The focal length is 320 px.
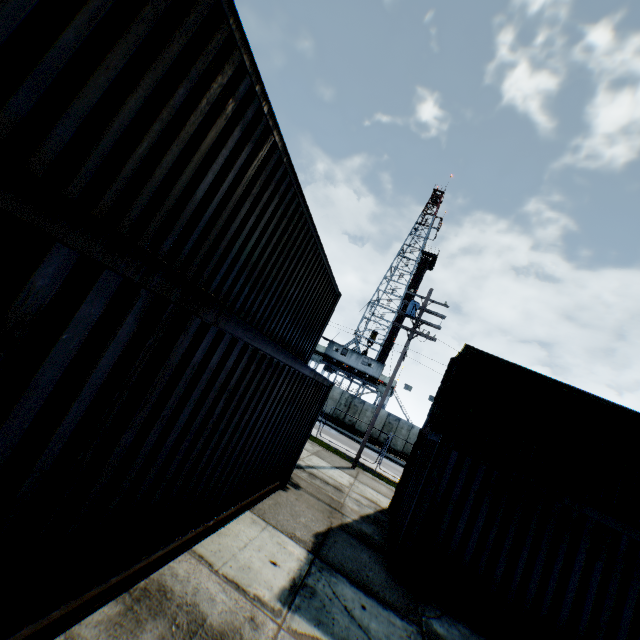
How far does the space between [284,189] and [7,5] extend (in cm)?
401

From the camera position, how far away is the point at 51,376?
181 centimetres

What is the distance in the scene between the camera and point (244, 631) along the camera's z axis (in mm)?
3553

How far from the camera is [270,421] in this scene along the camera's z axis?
5.57 metres

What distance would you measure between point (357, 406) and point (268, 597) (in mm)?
28485

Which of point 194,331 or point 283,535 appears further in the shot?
point 283,535

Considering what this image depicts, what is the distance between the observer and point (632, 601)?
5.86 meters

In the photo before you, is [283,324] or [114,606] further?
[283,324]

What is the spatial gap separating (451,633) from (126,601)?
18.0 ft

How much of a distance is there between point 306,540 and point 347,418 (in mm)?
26321

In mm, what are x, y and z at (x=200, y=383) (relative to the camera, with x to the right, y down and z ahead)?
(-1186, 630, 3176)

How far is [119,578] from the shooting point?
10.3 feet

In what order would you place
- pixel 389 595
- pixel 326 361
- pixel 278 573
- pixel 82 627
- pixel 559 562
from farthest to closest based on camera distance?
pixel 326 361, pixel 559 562, pixel 389 595, pixel 278 573, pixel 82 627

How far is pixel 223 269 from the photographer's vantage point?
16.8ft

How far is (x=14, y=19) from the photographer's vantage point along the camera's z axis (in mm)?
2139

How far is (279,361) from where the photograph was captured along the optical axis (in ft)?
15.8

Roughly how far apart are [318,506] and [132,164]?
835 centimetres

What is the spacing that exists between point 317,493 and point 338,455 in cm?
777

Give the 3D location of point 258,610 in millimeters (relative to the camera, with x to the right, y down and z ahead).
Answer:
(-757, 3578, 3941)

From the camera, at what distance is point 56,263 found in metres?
1.61

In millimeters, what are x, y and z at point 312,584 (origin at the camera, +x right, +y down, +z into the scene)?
(-117, 4110, 4973)

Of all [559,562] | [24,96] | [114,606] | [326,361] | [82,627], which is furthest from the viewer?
[326,361]
